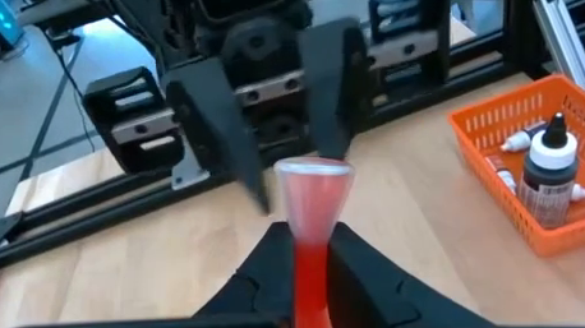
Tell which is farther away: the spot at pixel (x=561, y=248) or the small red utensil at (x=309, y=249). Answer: I think the spot at pixel (x=561, y=248).
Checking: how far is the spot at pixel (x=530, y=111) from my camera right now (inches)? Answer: Around 16.3 inches.
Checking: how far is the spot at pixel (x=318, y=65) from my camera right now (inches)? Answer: About 7.0 inches.
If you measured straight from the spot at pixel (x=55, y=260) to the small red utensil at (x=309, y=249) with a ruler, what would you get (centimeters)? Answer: Looks like 53.5 centimeters.
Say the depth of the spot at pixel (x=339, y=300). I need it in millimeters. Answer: Looks like 86 millimeters.
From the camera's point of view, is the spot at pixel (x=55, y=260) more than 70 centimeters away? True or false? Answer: false
